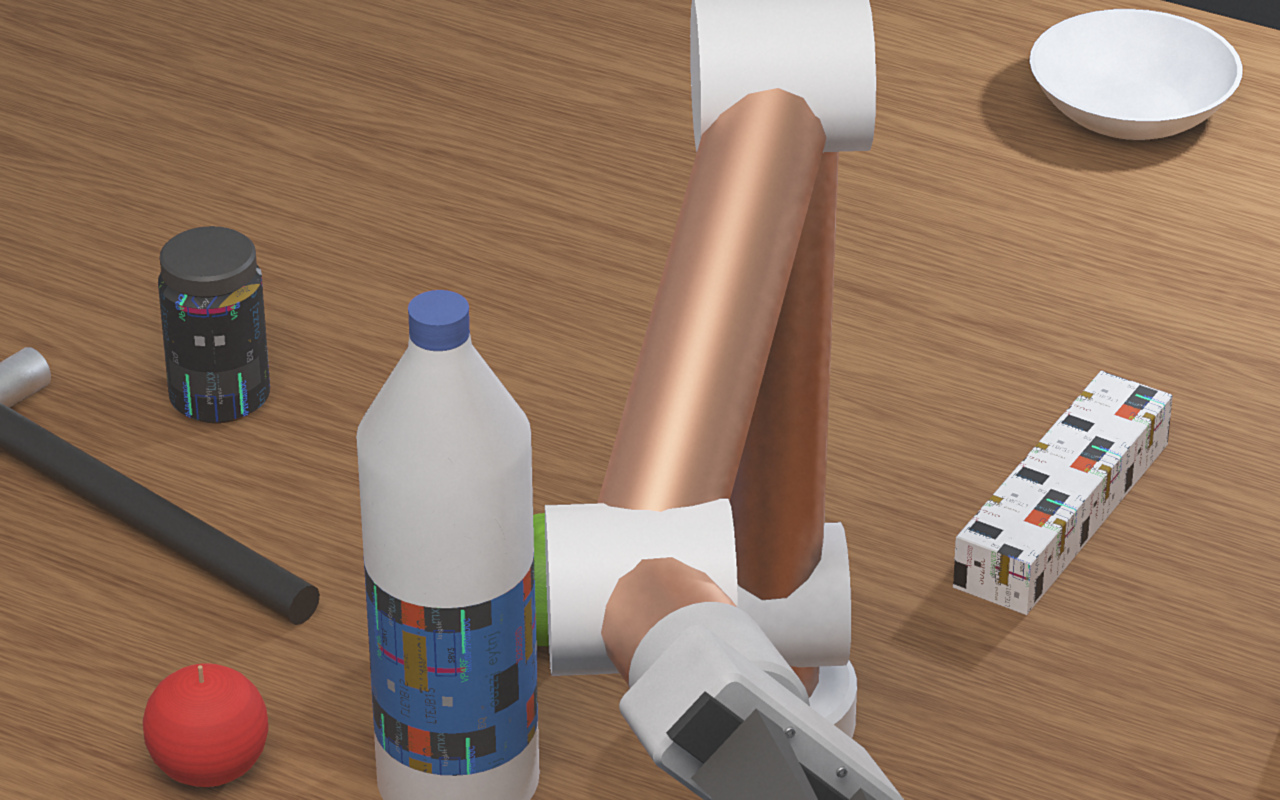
Along its longest axis, the jar measures 0.12 m.
The width of the jar is 0.06 m.
The 3D distance between the bowl at (1135, 72) and the box at (1062, 492) comes to 0.52 m.
A grasp on the box at (1062, 492) requires a jaw opening of about 0.06 m.
Between the bottle and the jar, the one more in the foreground is the bottle.
